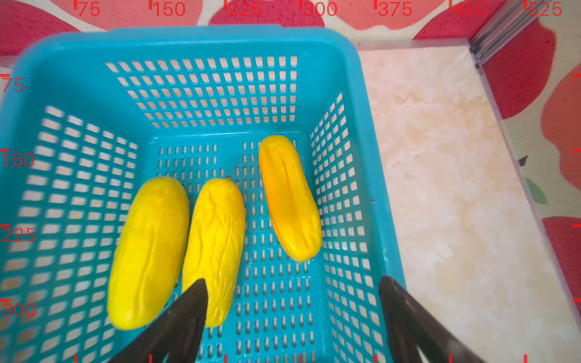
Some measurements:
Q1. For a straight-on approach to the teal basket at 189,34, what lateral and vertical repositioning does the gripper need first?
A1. 0.082 meters to the left; 0.109 meters up

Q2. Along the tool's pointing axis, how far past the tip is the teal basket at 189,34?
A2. about 0.126 meters

